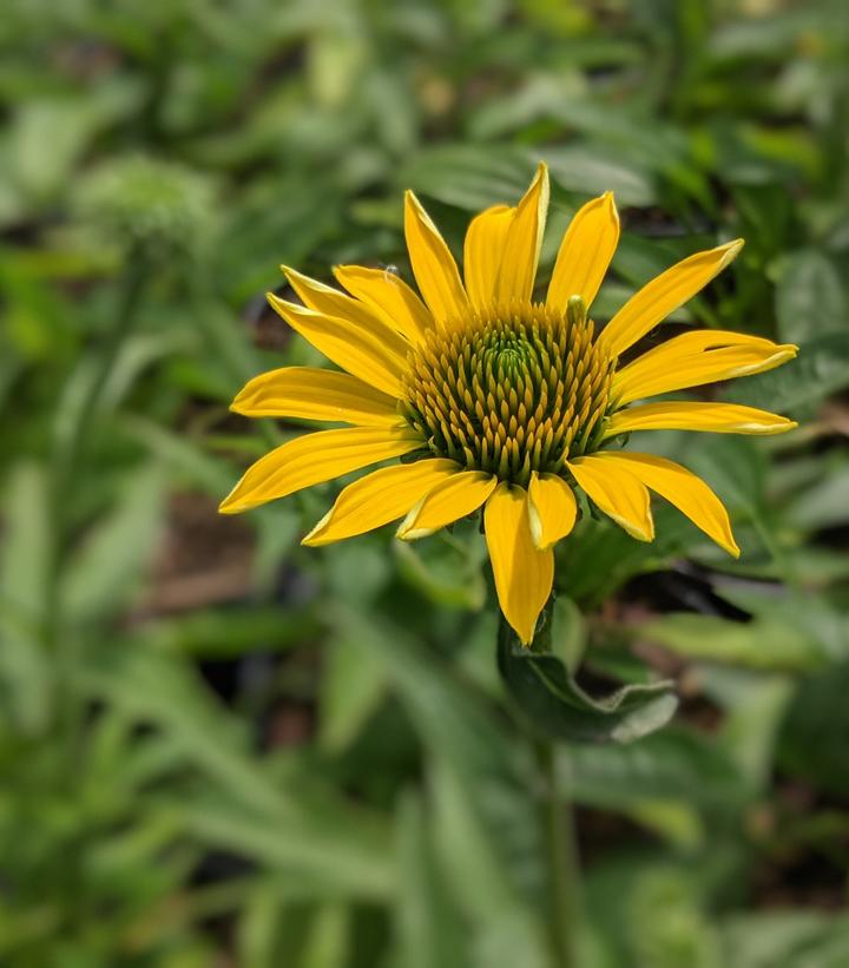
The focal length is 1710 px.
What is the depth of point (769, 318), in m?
0.311
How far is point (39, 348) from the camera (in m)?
0.597
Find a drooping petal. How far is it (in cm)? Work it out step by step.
Location: (317, 462)
Edge pixels: (218, 509), (412, 429)
Apparent size = sqrt((412 - 218)**2 + (509 - 429)**2) = 210 px
Physical size ~ 3.0 cm
Depth = focal length * physical size / apparent size = 1710 * 3.0 / 210 = 24.4 cm
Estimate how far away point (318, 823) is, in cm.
45.0
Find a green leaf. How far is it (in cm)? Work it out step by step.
Location: (737, 640)
Edge pixels: (636, 626), (827, 652)
Apparent size = sqrt((827 - 636)**2 + (652 - 626)**2) = 193 px
Physical size ~ 4.7 cm
Depth = focal length * physical size / apparent size = 1710 * 4.7 / 193 = 41.6 cm
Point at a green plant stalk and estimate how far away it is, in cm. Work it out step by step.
Location: (58, 562)
Edge pixels: (67, 916), (129, 256)
Apparent size = sqrt((129 - 67)**2 + (916 - 256)**2) = 663 px
Physical size ~ 17.5 cm
Depth = focal length * physical size / apparent size = 1710 * 17.5 / 663 = 45.1 cm
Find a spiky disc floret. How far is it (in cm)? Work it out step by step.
Location: (511, 389)
Edge pixels: (402, 403), (610, 375)
Apparent size = sqrt((610 - 402)**2 + (403 - 375)**2) = 210 px
Physical size ~ 3.2 cm
Depth = focal length * physical size / apparent size = 1710 * 3.2 / 210 = 26.1 cm
